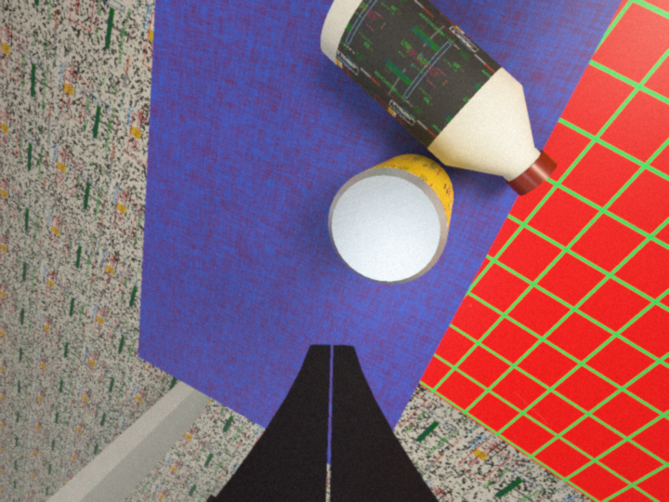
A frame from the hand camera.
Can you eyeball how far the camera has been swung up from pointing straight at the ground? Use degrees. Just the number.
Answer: 28
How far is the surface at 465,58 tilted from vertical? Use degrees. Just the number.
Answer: 50
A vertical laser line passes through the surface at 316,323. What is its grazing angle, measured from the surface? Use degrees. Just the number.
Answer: 90
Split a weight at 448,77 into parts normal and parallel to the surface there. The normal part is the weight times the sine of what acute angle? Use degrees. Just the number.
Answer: 77
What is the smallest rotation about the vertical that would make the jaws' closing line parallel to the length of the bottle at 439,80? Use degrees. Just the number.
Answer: 38
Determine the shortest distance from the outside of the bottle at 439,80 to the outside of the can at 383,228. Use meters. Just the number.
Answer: 0.006
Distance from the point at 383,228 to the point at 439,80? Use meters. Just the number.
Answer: 0.097
